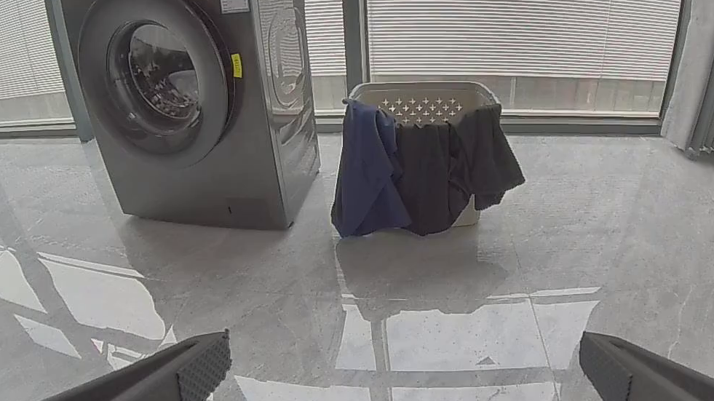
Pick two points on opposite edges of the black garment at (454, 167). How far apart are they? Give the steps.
Actual size ≈ 29.1 cm
Edge pixels: (396, 185), (511, 151)
Size in pixels = √((511 − 396)² + (185 − 151)²) = 120 px
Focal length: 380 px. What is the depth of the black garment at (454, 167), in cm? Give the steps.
Distance = focal length × actual size / size in pixels = 380 × 29.1 / 120 = 92.2 cm
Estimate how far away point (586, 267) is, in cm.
87.0
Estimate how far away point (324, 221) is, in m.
1.085
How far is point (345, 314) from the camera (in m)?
0.775
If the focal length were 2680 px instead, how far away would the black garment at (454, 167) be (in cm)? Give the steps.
Distance = focal length × actual size / size in pixels = 2680 × 29.1 / 120 = 649.9 cm
